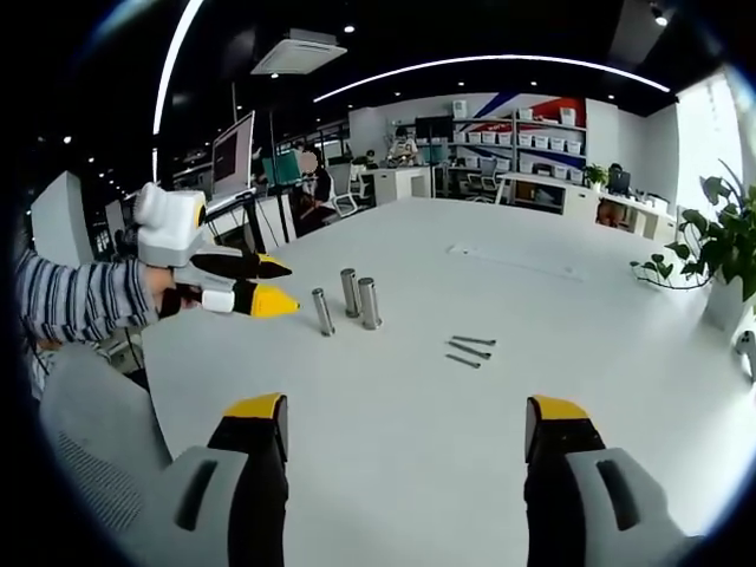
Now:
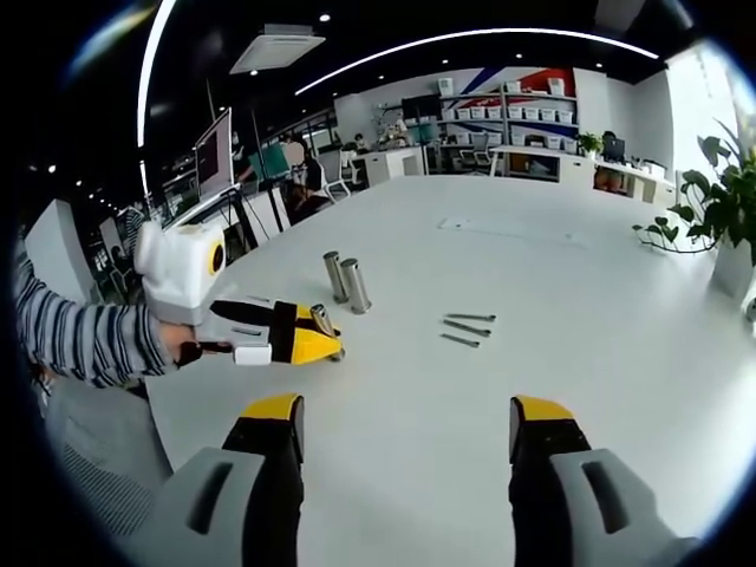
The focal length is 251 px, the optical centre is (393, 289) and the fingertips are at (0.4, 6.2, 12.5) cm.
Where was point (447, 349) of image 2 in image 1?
[450, 369]
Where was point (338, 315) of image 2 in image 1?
[348, 329]
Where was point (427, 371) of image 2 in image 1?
[431, 387]
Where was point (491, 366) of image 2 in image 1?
[492, 387]
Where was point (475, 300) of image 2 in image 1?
[478, 325]
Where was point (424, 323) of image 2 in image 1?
[430, 343]
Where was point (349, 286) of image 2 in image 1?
[361, 302]
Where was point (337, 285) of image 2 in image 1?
[350, 300]
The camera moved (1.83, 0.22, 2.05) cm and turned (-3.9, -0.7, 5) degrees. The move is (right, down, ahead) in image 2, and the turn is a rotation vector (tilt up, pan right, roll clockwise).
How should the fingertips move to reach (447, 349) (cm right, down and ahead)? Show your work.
Match in image 1: (450, 369)
Lens distortion: too large to triangulate
Depth by eye ≈ 23.1 cm
Right of the camera ≈ 5.2 cm
Down from the camera ≈ 5.7 cm
From the fingertips = (right, down, depth) - fingertips = (5.2, 5.7, 23.1) - (0.4, 6.2, 12.5) = (4.8, -0.5, 10.6) cm
Would the fingertips close on that exact spot? no
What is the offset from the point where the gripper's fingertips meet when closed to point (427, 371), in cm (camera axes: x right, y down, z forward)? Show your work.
Match in image 1: (431, 387)
Lens distortion: too large to triangulate
Depth by eye ≈ 21.4 cm
Right of the camera ≈ 3.0 cm
Down from the camera ≈ 7.3 cm
From the fingertips = (right, down, depth) - fingertips = (3.0, 7.3, 21.4) - (0.4, 6.2, 12.5) = (2.6, 1.1, 8.9) cm
Would the fingertips close on that exact spot? no
